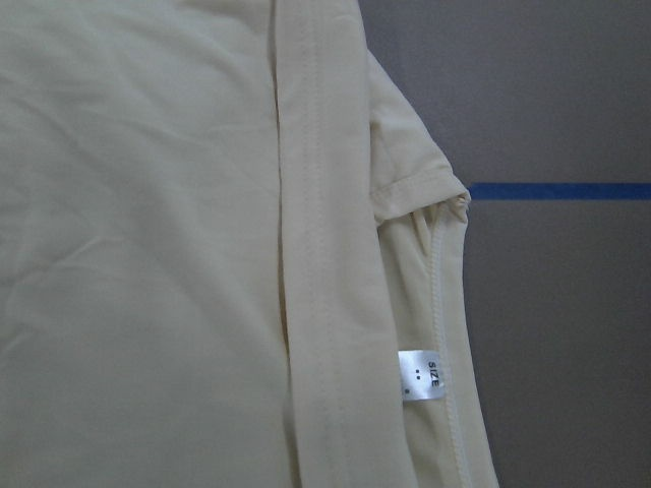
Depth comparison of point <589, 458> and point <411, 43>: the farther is point <411, 43>.
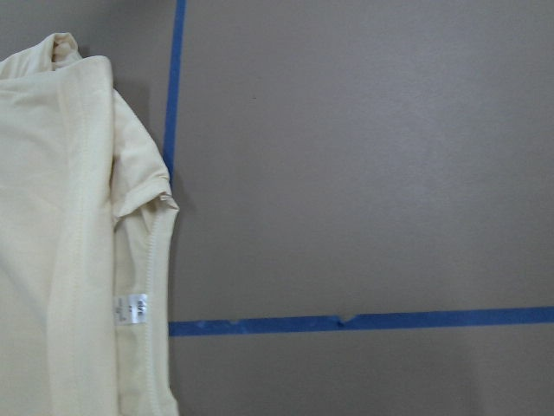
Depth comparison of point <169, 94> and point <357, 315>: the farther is point <169, 94>.
